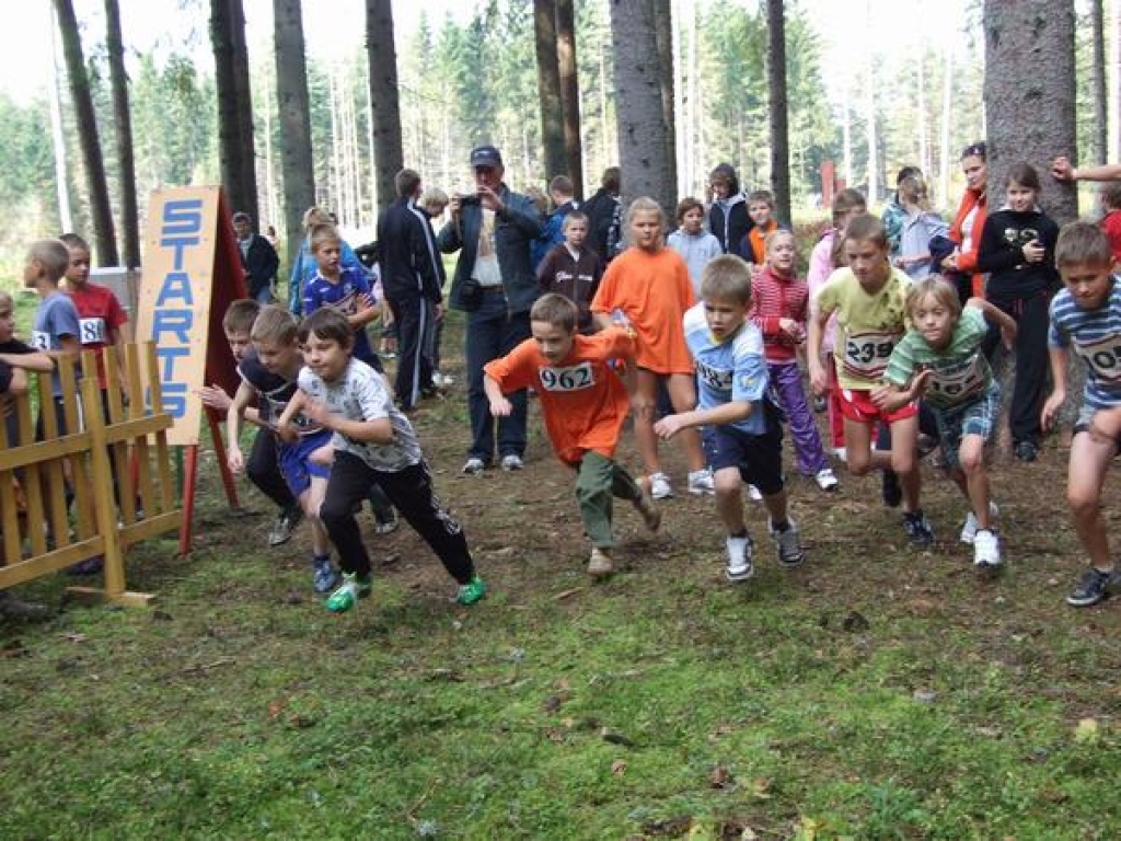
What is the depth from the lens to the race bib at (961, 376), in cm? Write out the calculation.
Edge pixels: (928, 379), (991, 379)
True size parallel to the image plane ≈ 32.8 cm
Size in the image = 991 - 928 = 63 px
Focal length ≈ 1170 px
Distance from the camera = focal length · true size / size in the image = 1170 · 32.8 / 63 = 609.1 cm
